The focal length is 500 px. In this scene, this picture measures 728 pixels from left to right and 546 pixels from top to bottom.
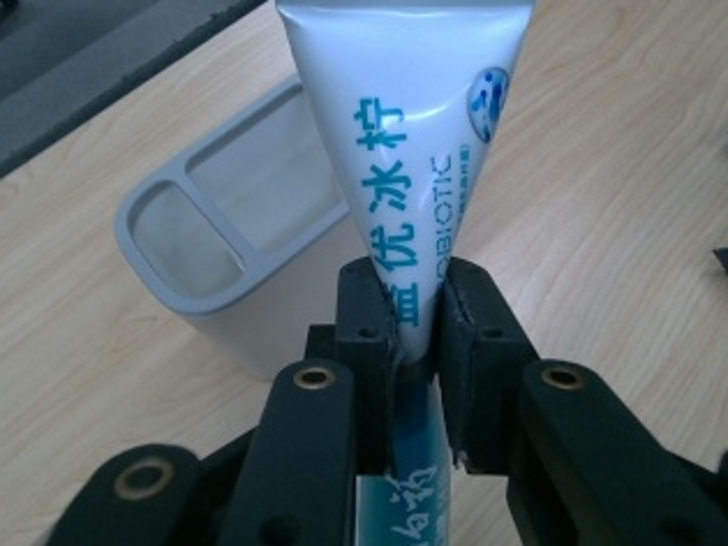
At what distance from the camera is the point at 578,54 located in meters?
0.386

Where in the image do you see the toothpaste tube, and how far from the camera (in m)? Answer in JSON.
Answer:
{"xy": [412, 142], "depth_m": 0.074}

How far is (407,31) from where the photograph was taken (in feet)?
0.224

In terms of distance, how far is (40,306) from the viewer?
32.2 cm

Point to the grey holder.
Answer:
[216,241]

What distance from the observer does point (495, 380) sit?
7.7 cm

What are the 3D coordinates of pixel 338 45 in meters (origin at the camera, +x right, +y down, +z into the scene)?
(-0.004, -0.032, 0.069)

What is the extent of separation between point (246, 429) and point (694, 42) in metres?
0.425

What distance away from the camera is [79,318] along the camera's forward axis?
0.316m

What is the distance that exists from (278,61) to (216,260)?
230 mm

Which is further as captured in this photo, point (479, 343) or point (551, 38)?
point (551, 38)

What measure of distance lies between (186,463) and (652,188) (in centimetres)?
34.7

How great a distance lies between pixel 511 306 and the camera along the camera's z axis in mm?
295

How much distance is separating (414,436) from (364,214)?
0.046 m

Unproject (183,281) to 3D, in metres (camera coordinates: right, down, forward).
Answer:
(-0.085, 0.004, 0.234)

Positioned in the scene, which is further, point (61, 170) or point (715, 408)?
point (61, 170)

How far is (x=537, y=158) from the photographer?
1.128 feet

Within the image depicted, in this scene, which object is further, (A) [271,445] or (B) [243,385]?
(B) [243,385]

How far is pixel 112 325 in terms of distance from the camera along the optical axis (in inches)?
12.27
